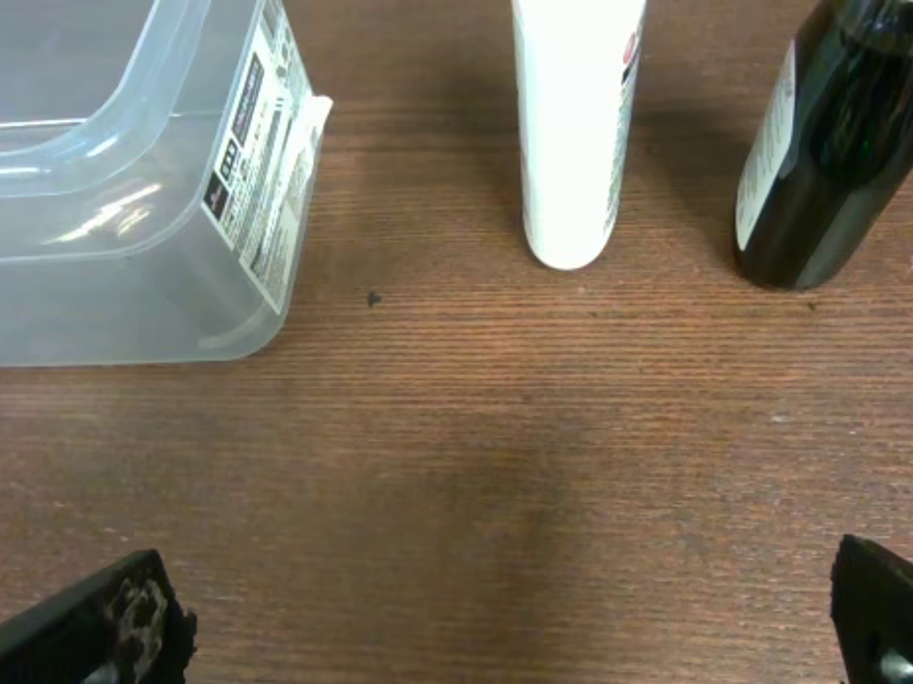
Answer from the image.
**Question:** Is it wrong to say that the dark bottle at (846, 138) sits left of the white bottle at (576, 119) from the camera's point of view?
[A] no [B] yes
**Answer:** [B] yes

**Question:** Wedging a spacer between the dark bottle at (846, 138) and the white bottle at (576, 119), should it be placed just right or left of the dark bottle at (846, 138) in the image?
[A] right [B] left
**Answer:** [B] left

